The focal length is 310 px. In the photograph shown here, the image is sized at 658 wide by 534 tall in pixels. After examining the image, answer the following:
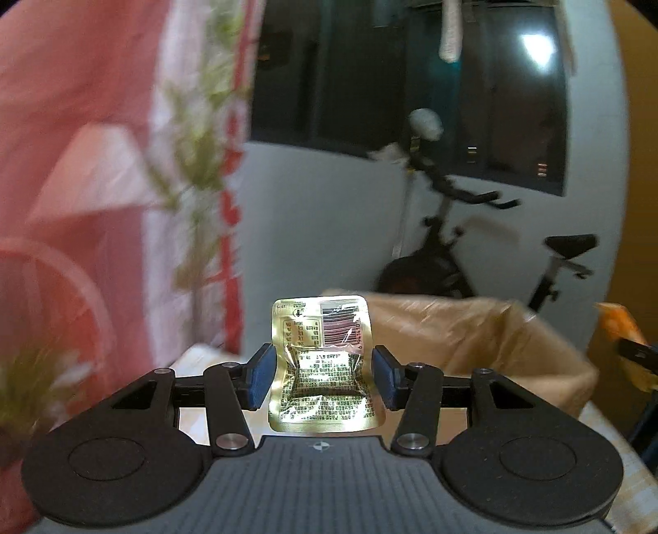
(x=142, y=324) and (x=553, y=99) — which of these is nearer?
(x=142, y=324)

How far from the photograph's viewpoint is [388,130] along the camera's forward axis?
1.675 metres

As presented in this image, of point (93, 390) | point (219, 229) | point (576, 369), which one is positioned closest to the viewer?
point (576, 369)

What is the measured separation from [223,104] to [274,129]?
0.738 m

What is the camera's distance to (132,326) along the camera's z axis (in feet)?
1.464

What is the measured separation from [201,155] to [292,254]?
0.780m

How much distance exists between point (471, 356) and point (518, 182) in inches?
52.32

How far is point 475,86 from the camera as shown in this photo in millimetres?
1404

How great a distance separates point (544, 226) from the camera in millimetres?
1150

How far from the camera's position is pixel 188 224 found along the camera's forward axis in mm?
582

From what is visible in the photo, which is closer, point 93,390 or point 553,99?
point 93,390

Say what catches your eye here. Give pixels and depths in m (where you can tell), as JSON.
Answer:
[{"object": "dark window", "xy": [411, 82]}, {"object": "gold foil snack packet", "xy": [325, 361], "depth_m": 0.141}, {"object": "open cardboard box", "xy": [473, 328], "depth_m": 0.397}, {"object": "black exercise bike", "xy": [433, 265], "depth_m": 1.360}, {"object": "pink curtain", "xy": [82, 164], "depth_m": 0.281}]

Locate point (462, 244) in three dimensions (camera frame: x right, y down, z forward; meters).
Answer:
(0.751, -0.186, 1.518)

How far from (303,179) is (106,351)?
1.070 meters

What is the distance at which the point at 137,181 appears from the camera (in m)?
0.401

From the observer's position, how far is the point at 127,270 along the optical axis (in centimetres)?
41.7

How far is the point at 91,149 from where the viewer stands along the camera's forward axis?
0.289 meters

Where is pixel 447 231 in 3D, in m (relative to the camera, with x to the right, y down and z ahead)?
(0.596, -0.224, 1.367)
